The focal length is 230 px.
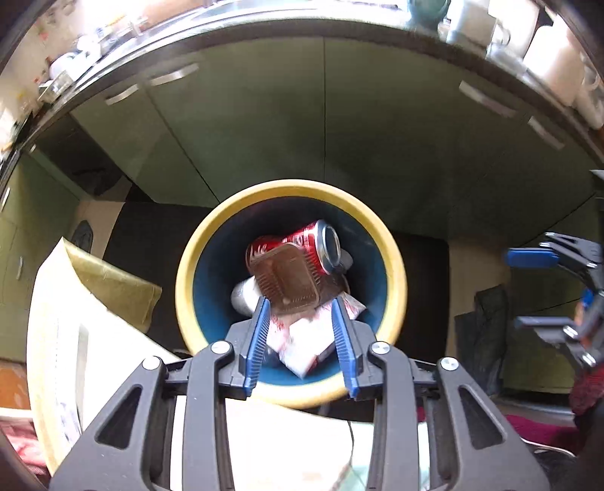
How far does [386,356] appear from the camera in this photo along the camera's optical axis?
0.228 feet

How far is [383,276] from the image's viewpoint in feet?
0.744

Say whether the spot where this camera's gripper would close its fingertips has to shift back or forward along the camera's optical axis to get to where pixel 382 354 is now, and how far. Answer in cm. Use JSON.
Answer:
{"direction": "back", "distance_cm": 6.0}

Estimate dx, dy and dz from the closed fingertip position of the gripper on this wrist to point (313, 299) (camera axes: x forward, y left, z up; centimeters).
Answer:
(10.3, -1.5, -1.8)

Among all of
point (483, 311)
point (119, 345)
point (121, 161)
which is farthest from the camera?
point (483, 311)

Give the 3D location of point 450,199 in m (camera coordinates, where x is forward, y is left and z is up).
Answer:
(0.557, -0.433, 0.138)

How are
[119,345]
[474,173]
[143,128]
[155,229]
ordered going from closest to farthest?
[119,345], [474,173], [143,128], [155,229]

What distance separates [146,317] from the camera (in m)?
0.432

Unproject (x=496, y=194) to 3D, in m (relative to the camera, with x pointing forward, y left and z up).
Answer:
(0.468, -0.554, 0.149)

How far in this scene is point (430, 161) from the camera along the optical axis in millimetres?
452

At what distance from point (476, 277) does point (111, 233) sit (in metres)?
1.898

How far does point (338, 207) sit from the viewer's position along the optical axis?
0.822 feet

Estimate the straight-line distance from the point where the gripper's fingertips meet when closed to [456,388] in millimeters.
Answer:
95

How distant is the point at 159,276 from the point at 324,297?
2.980 ft

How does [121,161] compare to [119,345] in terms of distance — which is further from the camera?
[121,161]

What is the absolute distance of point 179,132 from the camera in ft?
1.623

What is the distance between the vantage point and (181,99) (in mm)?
388

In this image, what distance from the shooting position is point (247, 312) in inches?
10.43

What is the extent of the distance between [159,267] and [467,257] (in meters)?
1.371

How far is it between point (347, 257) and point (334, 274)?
0.036 m

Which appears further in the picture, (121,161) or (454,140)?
(121,161)

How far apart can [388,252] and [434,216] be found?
581 millimetres

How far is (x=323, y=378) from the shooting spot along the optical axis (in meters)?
0.198

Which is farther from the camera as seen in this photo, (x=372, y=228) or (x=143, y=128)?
(x=143, y=128)

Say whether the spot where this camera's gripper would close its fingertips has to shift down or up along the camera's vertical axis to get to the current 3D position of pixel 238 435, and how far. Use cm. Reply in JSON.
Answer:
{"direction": "down", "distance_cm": 10.7}

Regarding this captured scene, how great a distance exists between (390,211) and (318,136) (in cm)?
36.5

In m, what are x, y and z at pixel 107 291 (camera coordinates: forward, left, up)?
(0.312, 0.353, -0.081)
